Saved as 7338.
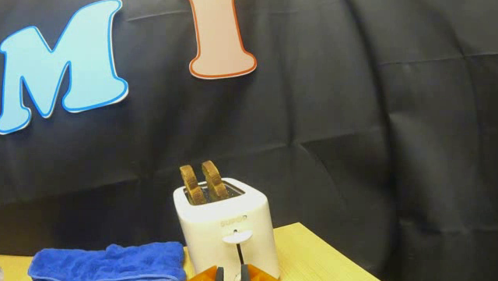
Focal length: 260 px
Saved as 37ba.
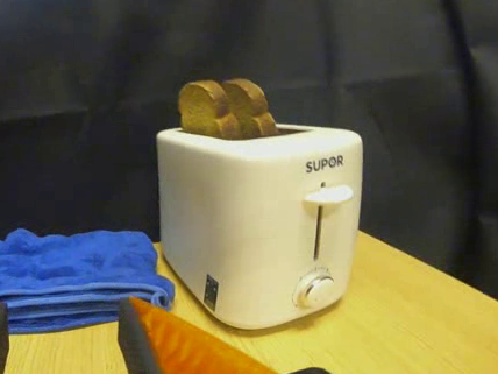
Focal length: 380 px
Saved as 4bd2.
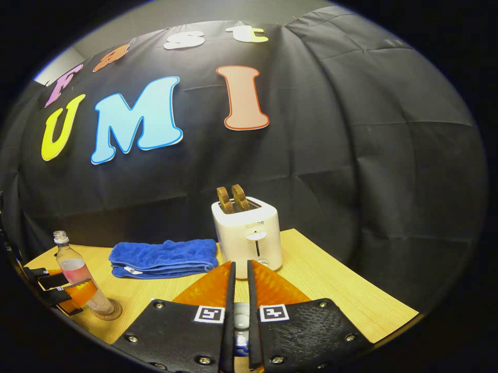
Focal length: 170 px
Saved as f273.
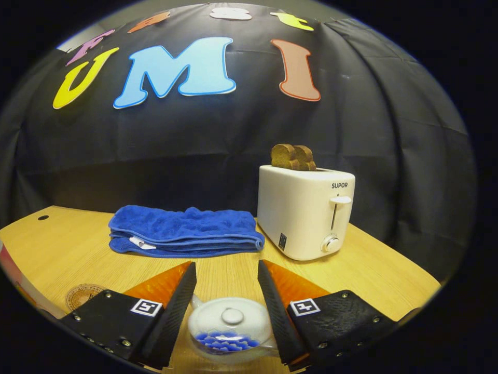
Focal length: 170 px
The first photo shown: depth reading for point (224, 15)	54.6 centimeters
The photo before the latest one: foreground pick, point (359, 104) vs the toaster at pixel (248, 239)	the toaster at pixel (248, 239)
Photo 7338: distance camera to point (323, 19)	55.8 centimeters
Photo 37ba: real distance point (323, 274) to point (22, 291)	24.3 centimeters
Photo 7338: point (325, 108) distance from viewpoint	55.8 centimeters
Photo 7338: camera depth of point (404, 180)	43.8 centimeters
